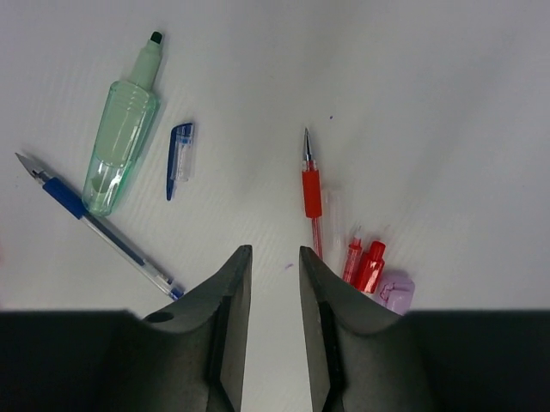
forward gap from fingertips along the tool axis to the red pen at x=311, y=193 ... 58 mm
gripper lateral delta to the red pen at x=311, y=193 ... Right: 22 mm
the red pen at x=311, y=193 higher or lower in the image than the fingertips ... Higher
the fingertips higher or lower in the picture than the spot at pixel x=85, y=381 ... Higher
